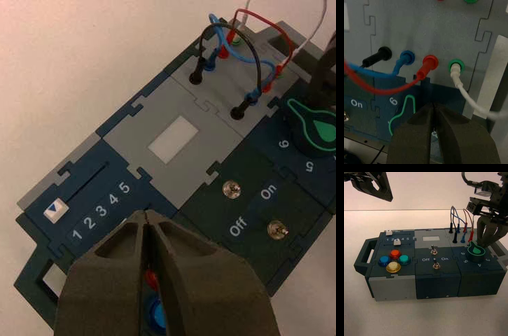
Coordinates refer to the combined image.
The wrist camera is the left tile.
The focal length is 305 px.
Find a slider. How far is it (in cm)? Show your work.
Location: (56, 210)
Endpoints: (48, 218), (63, 202)
Span in the image = sqrt((63 - 48)^2 + (218 - 202)^2) = 22 px
Real span ≈ 2.0 cm
Depth = focal length * real span / span in the image = 305 * 2.0 / 22 = 27.7 cm
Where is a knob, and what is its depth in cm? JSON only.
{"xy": [323, 131], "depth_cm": 28.5}
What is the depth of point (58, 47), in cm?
42.6
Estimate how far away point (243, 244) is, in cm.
27.4
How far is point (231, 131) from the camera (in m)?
0.304
